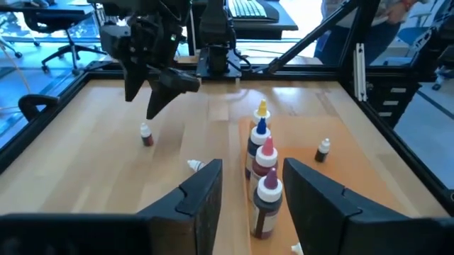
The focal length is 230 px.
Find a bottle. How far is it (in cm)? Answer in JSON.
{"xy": [267, 201], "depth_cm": 25.7}
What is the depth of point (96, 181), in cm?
37.2
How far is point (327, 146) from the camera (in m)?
0.400
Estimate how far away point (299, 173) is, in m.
0.087
